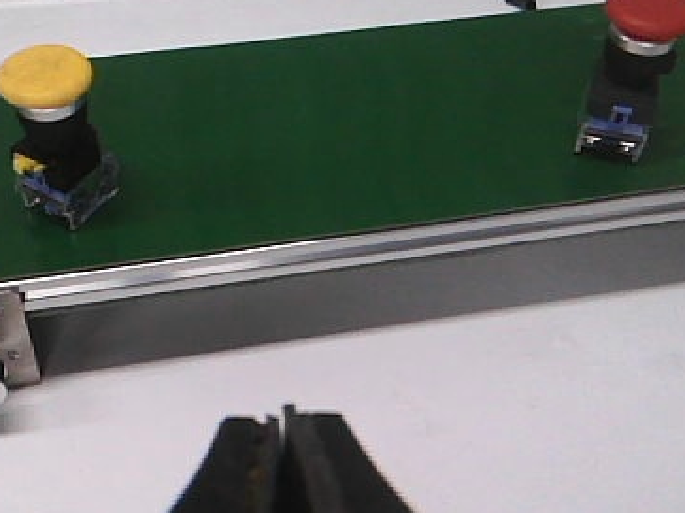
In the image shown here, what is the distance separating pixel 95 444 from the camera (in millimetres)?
407

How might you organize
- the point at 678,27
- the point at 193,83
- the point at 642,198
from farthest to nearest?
the point at 193,83 → the point at 642,198 → the point at 678,27

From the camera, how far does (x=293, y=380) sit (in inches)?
17.26

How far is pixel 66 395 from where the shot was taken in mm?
423

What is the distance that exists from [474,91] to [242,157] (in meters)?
0.128

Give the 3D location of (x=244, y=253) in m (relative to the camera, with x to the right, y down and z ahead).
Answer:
(-0.043, -0.001, 0.400)

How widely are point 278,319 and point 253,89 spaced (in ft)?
0.391

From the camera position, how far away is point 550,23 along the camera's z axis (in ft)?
1.716

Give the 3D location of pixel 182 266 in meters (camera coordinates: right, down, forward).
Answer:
(-0.069, 0.004, 0.397)

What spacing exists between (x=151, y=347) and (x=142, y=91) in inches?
5.19

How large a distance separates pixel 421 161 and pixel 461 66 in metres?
0.079

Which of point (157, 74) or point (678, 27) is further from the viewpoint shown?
point (157, 74)

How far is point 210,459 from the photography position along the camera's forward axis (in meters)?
0.106

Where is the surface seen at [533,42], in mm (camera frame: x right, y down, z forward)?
(102, -116, 512)

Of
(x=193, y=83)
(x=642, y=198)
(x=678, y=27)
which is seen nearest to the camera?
(x=678, y=27)

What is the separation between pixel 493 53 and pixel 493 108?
0.046 m

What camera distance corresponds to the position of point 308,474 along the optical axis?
0.102 metres

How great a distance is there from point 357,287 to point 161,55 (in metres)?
0.162

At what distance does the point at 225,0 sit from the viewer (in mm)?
647

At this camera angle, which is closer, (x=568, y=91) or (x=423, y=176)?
(x=423, y=176)

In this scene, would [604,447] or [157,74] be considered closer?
[604,447]

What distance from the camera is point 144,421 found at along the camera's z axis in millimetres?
417

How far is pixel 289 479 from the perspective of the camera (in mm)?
110
